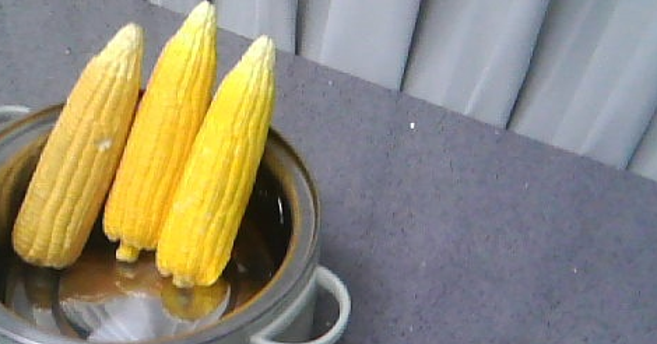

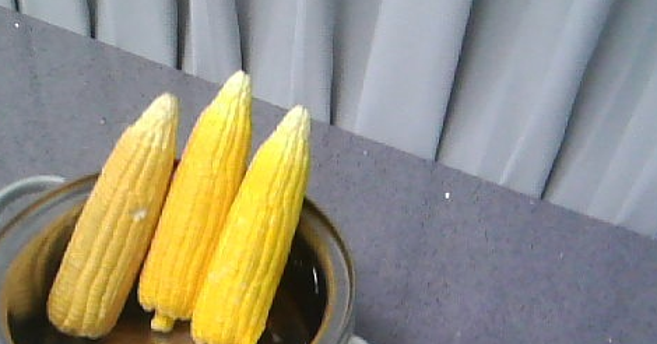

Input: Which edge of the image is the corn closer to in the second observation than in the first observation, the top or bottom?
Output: Bottom.
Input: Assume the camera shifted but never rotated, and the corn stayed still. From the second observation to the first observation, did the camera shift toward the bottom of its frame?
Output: Yes.
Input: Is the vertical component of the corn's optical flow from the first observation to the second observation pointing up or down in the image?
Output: Down.
